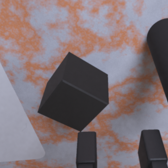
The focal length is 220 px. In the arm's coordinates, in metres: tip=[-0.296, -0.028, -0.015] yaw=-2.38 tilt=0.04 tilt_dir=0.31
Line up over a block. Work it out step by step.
Block: at (75, 93)
Going straight down, the gripper lands at: (112, 64)
Error right in the image ≈ -0.025 m
Error up in the image ≈ 0.001 m
Image right, in the arm's axes = (cos(yaw), sin(yaw)) = (cos(-2.38), sin(-2.38)) = (-0.724, -0.690)
Image up, in the arm's axes = (-sin(yaw), cos(yaw)) = (0.690, -0.724)
Move = error right × image right + error up × image up = -0.025 × (-0.724, -0.690) + 0.001 × (0.690, -0.724) = (0.019, 0.017) m
Goal = tip + move = (-0.296, -0.028) + (0.019, 0.017) = (-0.277, -0.011) m
Length of the move = √(0.019² + 0.017²) = 0.025 m
Lined up to begin with (within 0.02 m)? 0.025 ≥ 0.02, so no
